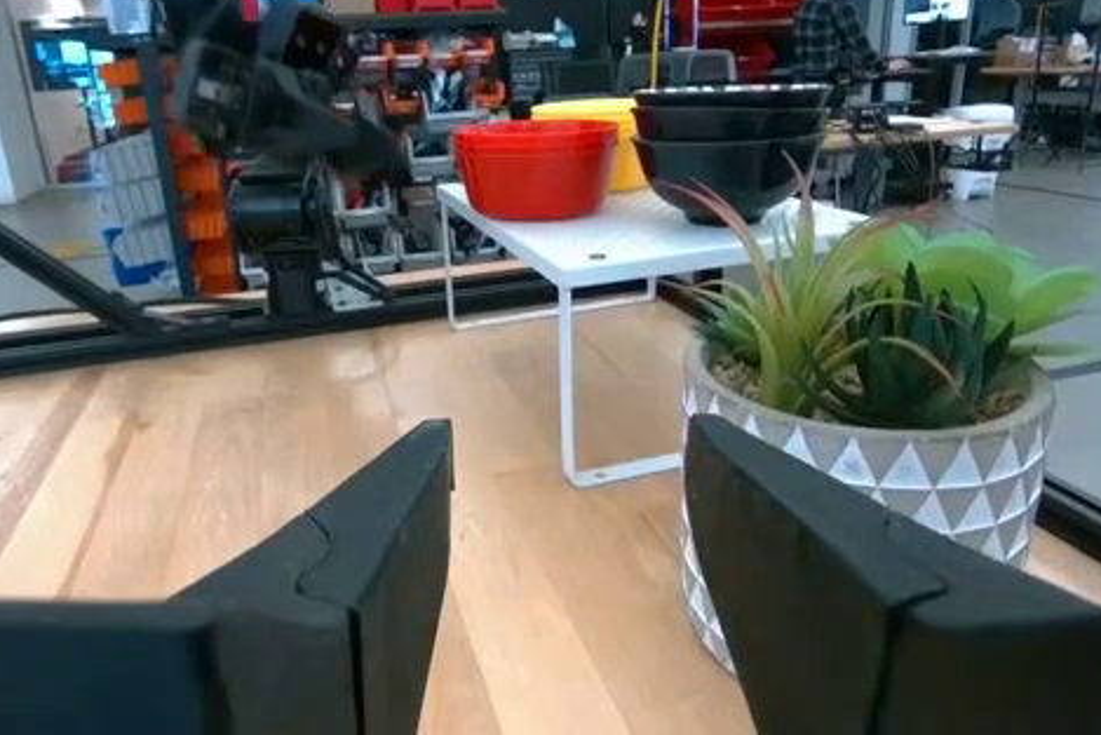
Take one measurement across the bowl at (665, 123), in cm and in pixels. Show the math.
Actual span ~ 10.5 cm
Edges: (637, 123), (822, 123)
Span in the image = 822 - 637 = 185 px
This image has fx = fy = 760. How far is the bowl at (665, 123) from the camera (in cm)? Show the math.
Depth = focal length * actual span / span in the image = 760 * 10.5 / 185 = 43.1 cm
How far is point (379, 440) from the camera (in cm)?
52.4
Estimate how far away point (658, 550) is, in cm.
39.1
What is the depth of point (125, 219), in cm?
290.3
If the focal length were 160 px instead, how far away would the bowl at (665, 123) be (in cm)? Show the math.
Depth = focal length * actual span / span in the image = 160 * 10.5 / 185 = 9.1 cm
